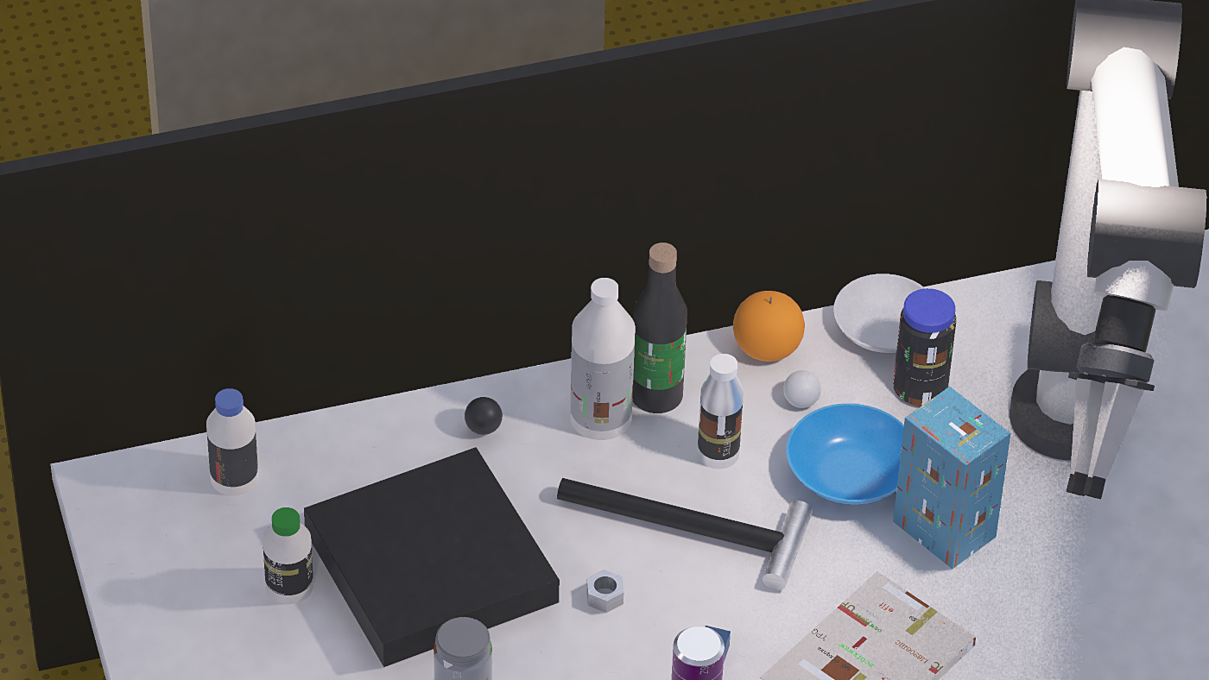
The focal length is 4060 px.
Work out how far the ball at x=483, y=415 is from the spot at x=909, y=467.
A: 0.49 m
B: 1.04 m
A
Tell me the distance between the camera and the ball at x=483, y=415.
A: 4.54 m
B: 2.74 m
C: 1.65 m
A
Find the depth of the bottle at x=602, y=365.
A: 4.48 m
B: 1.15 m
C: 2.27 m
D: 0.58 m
A
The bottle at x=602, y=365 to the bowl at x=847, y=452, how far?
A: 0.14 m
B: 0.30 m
B
